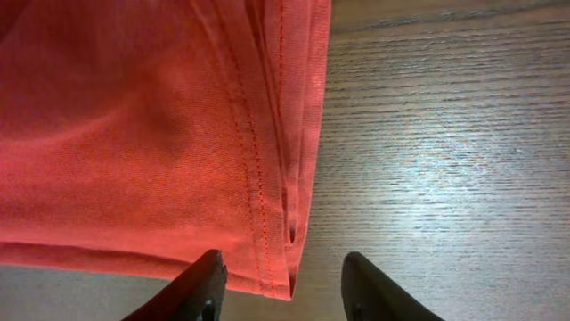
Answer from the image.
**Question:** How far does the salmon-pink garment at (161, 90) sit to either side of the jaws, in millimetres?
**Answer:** 44 millimetres to the left

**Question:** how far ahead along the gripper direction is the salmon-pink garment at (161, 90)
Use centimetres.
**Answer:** 3.3 centimetres

